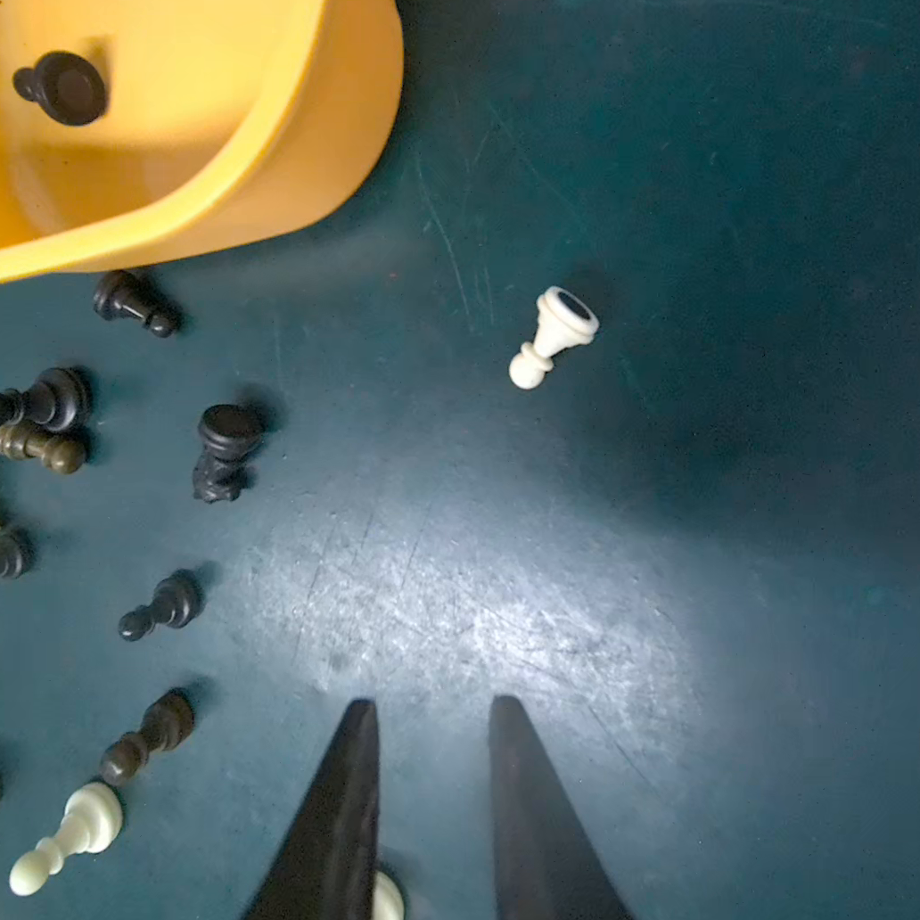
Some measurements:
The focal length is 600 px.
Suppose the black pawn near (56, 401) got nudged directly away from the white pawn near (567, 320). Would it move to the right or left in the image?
left
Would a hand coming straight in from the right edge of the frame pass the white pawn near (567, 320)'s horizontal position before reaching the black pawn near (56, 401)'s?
yes
